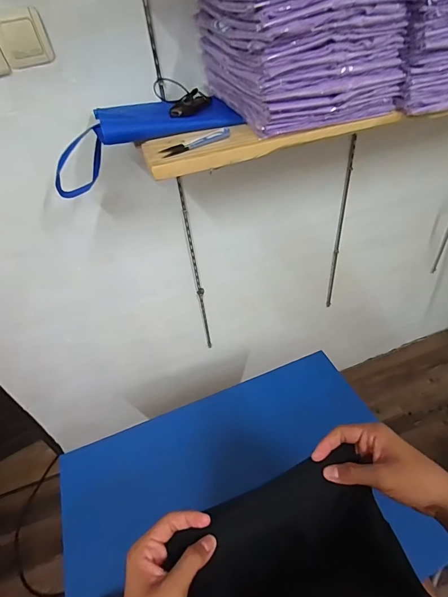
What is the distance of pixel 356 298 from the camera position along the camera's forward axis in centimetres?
148.8

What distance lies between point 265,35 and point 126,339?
0.99 meters

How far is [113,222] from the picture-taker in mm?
908

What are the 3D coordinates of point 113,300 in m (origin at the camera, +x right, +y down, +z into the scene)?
(-0.344, 0.006, 1.104)

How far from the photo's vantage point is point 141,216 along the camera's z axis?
921mm

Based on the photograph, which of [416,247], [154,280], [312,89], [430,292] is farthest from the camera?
[430,292]

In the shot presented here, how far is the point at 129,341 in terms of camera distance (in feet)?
4.08

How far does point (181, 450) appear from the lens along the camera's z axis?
0.89m

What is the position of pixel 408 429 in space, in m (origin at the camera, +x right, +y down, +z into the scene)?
(0.811, 0.574, 1.556)

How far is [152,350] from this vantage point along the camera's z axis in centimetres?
129.1

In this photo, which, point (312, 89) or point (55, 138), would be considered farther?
point (55, 138)

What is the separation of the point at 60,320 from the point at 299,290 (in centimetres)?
82.9

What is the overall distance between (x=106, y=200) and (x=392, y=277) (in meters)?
1.18

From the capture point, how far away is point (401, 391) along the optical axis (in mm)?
1672

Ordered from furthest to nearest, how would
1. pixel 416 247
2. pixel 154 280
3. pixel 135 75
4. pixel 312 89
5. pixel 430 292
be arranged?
pixel 430 292
pixel 416 247
pixel 154 280
pixel 135 75
pixel 312 89

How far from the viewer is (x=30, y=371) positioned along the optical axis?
113.9cm

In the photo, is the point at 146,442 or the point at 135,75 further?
the point at 146,442

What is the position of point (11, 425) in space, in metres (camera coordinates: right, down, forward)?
(-1.036, 0.616, 1.723)

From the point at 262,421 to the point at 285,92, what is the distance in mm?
734

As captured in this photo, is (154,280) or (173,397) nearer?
(154,280)

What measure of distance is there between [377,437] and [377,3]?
576 millimetres

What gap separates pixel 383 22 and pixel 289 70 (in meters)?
0.15

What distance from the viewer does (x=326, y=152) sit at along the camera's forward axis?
99.1cm
